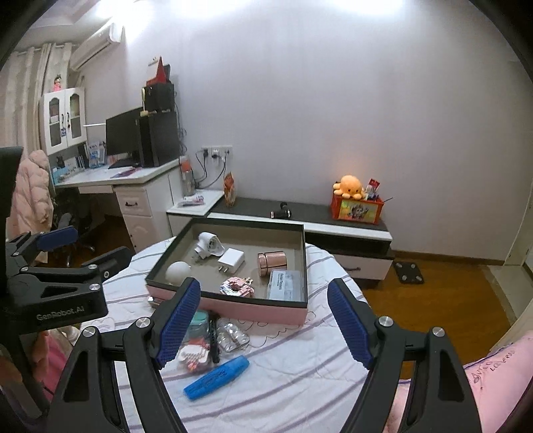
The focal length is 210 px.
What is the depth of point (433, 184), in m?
1.157
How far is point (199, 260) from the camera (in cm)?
44.2
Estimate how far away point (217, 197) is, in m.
1.441
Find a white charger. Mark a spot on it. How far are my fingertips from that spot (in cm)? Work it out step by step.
Where the fingertips would meet: pixel (264, 285), depth: about 12.9 cm
White charger: pixel (232, 259), depth: about 41.5 cm
Forward = object depth - fingertip depth = 41.5 - 12.9 = 28.6 cm
Right of the fingertips: about -6.3 cm
Down from the fingertips: about 2.7 cm
Straight-line distance = sqrt(forward^2 + right^2 + down^2) = sqrt(28.6^2 + (-6.3)^2 + 2.7^2) = 29.4 cm
